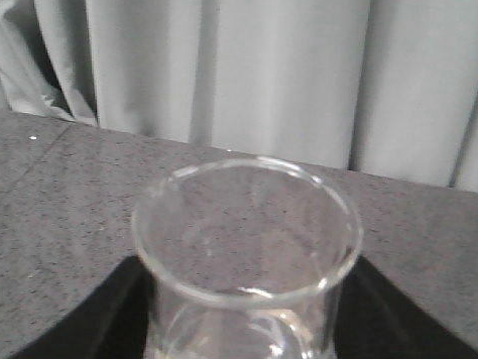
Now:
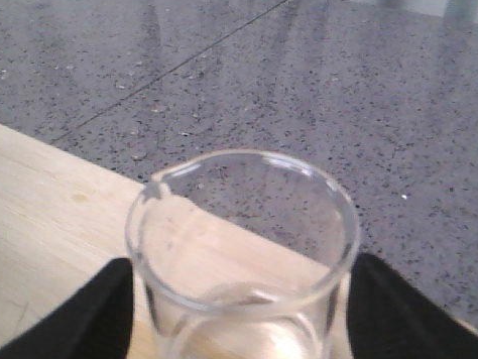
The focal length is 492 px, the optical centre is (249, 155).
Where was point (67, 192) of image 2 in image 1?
out of view
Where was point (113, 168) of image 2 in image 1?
out of view
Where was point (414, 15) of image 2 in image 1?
[166, 143]
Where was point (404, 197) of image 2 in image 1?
hidden
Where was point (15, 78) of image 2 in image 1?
out of view
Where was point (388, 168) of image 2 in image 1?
hidden
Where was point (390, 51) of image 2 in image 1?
[146, 188]
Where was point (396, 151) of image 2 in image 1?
hidden
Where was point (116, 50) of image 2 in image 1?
out of view
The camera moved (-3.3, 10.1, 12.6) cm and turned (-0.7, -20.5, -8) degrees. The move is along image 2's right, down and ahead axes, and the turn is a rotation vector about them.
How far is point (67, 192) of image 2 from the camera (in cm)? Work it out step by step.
In image 1: out of view, so can't triangulate
Depth ≈ 20.2 cm
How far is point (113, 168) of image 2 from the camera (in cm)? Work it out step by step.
In image 1: out of view, so can't triangulate
Depth ≈ 24.5 cm
